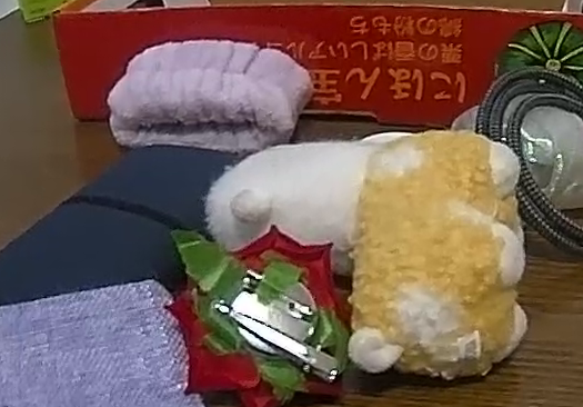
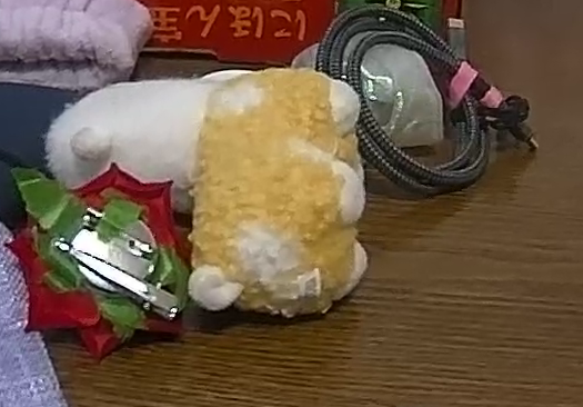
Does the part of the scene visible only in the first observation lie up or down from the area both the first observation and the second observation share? Up
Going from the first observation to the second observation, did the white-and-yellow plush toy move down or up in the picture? Up
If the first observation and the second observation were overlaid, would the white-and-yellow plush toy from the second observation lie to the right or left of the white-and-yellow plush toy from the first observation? Left
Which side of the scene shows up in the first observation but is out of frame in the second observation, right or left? Left
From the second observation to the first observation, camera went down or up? Up
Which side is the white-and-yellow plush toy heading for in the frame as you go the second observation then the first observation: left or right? Right
